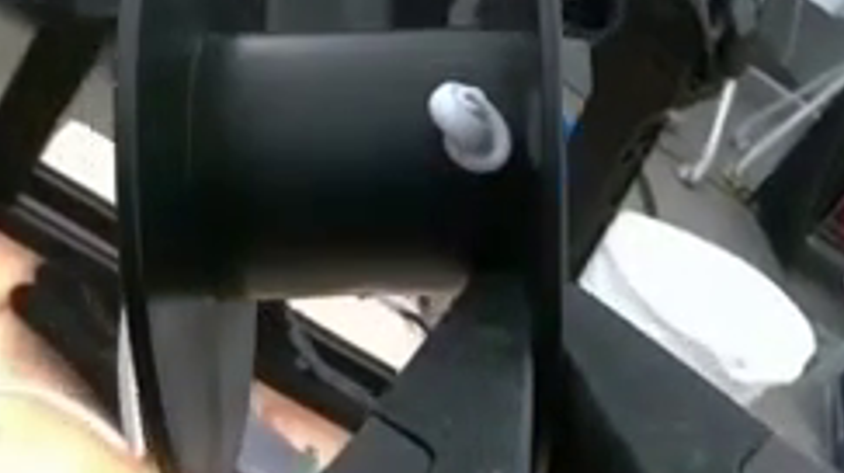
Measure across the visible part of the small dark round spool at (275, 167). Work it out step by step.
Real size ≈ 4.1 cm
Opposite edges: (120, 172), (561, 158)
Size in the image = √((561 - 120)² + (172 - 158)²) = 441 px
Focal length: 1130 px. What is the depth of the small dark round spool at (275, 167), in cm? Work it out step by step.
Depth = focal length × real size / size in the image = 1130 × 4.1 / 441 = 10.5 cm
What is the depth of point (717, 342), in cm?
184.2
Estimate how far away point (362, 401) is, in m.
0.786
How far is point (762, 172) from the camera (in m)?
4.967
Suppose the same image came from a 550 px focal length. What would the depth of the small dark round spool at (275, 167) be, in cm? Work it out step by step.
Depth = focal length × real size / size in the image = 550 × 4.1 / 441 = 5.1 cm
